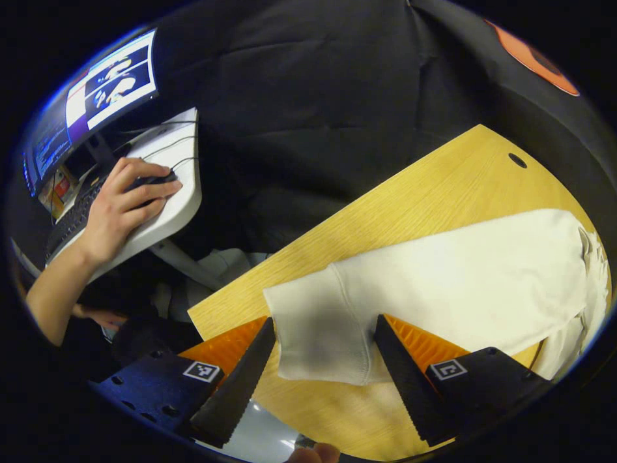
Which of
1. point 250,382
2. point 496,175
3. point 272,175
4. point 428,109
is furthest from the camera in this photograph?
point 272,175

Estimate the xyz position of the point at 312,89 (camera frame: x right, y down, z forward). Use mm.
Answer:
(-2, -456, 459)

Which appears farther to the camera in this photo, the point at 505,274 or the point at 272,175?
the point at 272,175

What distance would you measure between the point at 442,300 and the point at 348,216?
0.399ft

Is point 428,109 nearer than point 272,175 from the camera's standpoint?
Yes

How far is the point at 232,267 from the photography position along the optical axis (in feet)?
3.054

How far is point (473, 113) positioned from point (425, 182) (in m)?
0.487

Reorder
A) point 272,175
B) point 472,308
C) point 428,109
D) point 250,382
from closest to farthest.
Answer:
point 250,382 < point 472,308 < point 428,109 < point 272,175

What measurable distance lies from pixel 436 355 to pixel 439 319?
6.9 cm

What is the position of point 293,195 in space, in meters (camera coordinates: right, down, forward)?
(-0.061, -0.164, 0.819)

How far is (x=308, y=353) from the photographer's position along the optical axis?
0.416 ft

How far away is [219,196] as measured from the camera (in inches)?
31.07

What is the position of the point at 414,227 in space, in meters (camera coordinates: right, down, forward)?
(0.099, -0.004, 0.179)

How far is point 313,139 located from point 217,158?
341 mm

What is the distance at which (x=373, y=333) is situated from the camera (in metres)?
0.130

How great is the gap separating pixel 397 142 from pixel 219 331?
29.02 inches

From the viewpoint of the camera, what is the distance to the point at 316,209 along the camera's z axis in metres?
0.876

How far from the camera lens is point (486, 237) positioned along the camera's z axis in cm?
15.7

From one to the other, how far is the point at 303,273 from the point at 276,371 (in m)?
0.094

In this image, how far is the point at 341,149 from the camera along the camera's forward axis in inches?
25.34

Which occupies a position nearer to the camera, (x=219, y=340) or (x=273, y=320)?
(x=219, y=340)

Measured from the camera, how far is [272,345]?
0.418ft

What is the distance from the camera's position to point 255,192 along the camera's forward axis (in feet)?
2.609
